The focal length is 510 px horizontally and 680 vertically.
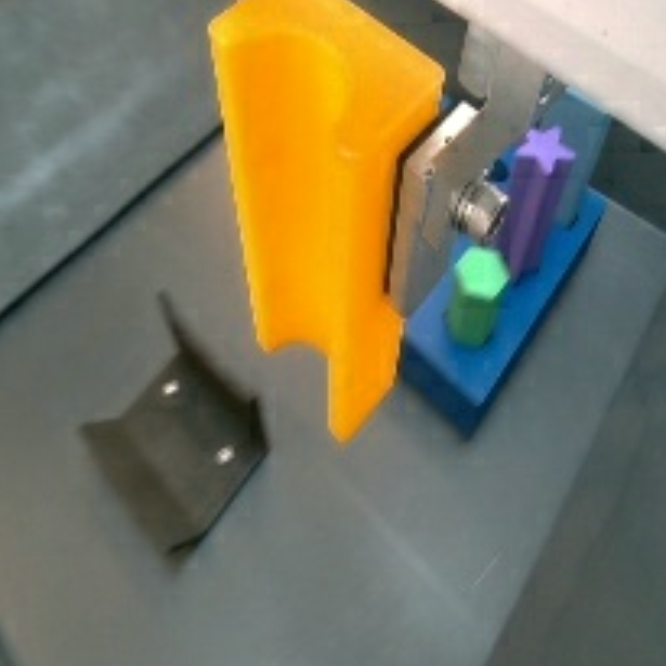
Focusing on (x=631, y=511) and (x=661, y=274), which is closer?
(x=631, y=511)

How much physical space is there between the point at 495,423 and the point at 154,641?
310mm

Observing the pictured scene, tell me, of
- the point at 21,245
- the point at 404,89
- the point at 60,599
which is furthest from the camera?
the point at 21,245

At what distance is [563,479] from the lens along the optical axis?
1.417ft

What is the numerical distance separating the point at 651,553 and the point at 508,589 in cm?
10.1

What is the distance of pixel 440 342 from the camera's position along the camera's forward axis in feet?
1.421

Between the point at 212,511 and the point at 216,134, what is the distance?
0.371 metres

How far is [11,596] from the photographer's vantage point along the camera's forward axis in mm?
398

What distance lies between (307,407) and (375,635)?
0.505 ft

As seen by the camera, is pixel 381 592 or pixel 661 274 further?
pixel 661 274

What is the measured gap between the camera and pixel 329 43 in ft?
0.364

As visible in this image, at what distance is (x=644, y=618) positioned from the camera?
0.316m

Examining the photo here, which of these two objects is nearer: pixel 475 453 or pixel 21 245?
pixel 475 453

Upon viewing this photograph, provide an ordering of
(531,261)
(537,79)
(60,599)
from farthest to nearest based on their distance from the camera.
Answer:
(531,261) → (60,599) → (537,79)

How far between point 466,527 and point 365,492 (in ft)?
0.274

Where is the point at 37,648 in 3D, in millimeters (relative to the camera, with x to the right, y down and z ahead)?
(-225, 180, 382)

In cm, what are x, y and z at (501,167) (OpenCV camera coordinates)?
(17.8, -13.1, 53.3)

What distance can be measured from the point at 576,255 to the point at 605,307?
0.062 m

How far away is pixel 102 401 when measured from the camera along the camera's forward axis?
0.472 metres

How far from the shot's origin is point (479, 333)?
41.7 centimetres

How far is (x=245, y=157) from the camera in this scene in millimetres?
134

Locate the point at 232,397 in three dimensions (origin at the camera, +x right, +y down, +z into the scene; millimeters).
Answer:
(-83, 40, 420)

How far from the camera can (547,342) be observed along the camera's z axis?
0.490 m
